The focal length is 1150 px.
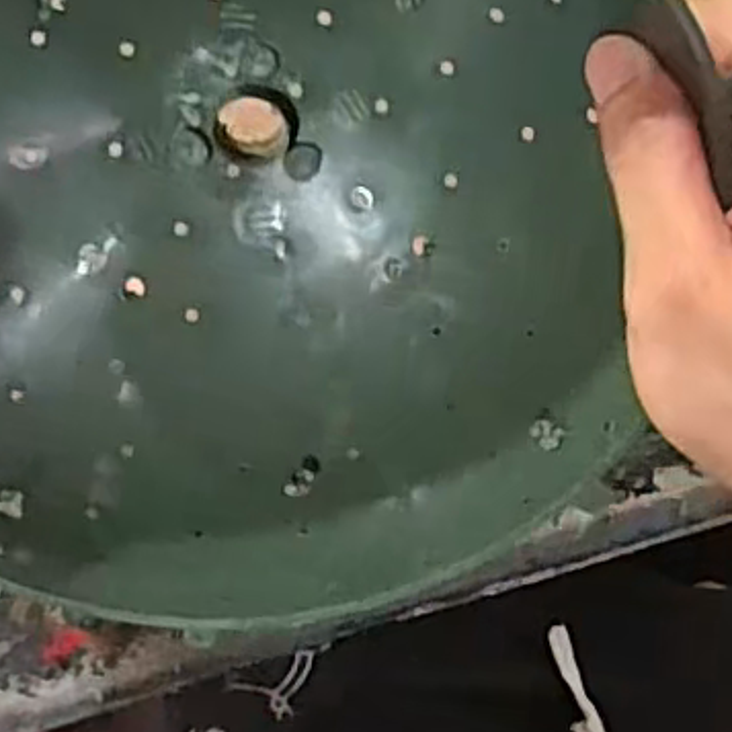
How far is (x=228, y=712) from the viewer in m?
0.510

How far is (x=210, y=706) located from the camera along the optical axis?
20.13 inches

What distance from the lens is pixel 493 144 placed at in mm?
330

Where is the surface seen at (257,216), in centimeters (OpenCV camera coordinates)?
(-3.2, -4.5, 35.8)

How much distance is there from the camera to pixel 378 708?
47.0 centimetres

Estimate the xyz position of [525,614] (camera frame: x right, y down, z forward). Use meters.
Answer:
(0.070, 0.109, 0.495)

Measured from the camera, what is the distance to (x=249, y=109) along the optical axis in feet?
1.120

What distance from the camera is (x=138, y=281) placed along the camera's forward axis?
35.5 centimetres

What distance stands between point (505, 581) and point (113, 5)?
224mm

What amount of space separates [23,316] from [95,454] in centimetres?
4.3

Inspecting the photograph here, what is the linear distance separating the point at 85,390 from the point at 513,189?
0.450 feet

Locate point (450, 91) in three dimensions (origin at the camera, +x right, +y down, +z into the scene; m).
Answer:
(0.025, -0.077, 0.330)

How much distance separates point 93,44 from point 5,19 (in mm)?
24

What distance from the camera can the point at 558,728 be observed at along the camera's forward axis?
0.492 m

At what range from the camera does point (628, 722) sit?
0.506 m

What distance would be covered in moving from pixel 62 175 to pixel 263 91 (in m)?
0.061

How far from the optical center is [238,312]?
362mm

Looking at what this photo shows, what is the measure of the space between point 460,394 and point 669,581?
21.5 centimetres
